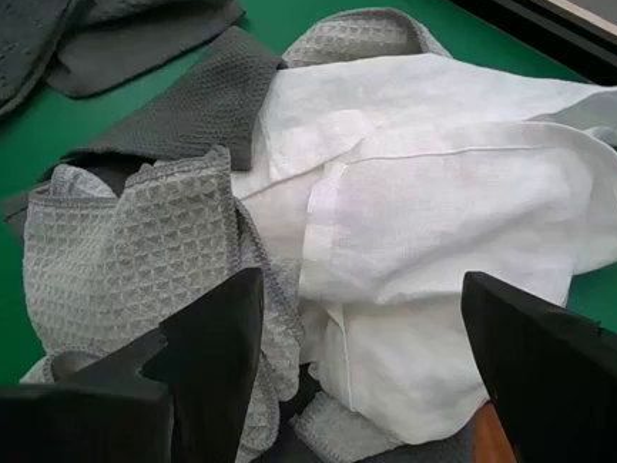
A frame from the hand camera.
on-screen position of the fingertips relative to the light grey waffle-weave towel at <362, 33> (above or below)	Below
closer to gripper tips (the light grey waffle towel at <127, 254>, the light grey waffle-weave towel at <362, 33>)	The light grey waffle towel
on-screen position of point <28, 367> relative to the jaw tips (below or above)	Below
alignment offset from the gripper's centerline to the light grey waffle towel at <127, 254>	Left: 93 mm, then down: 30 mm
